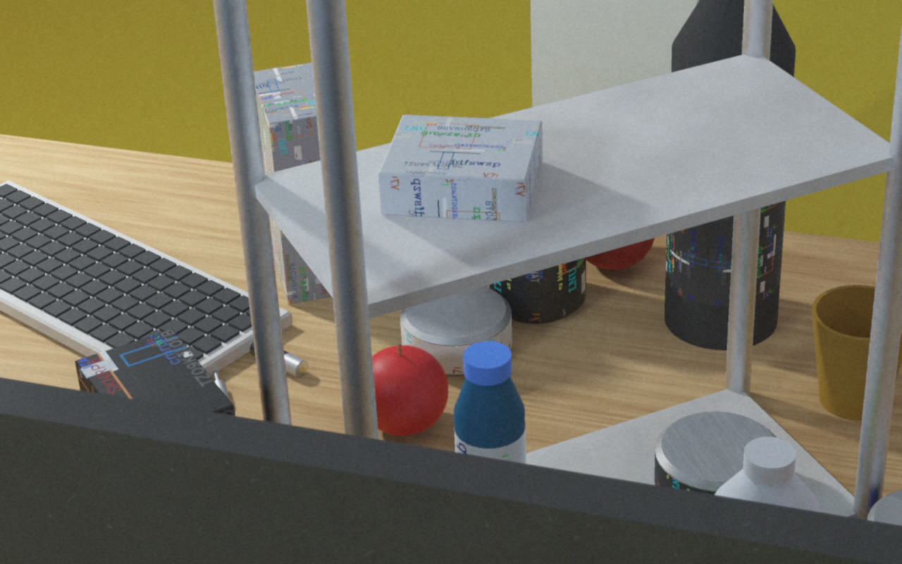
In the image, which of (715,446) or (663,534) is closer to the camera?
(663,534)

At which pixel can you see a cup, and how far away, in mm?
[843,350], 1274 mm

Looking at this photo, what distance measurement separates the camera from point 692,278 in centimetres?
136.9

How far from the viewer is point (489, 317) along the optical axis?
1380 mm

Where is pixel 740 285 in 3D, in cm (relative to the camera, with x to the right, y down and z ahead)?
(20.3, 0.3, 128.1)

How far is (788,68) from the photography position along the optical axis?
1286mm

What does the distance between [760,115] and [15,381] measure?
583 millimetres

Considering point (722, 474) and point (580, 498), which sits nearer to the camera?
point (580, 498)

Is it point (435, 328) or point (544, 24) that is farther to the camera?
point (544, 24)

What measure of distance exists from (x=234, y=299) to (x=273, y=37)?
276.8cm

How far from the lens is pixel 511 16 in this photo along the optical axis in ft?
13.769

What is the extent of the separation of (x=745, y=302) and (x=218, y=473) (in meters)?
0.713

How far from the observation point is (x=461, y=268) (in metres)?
0.983

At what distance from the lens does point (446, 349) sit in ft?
4.463

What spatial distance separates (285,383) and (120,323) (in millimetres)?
316

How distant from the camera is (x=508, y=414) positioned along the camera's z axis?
114.5 centimetres

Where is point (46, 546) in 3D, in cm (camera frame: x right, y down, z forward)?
(-15.2, 9.9, 68.7)

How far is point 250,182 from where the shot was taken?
1068 mm

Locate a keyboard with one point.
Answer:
[111,285]
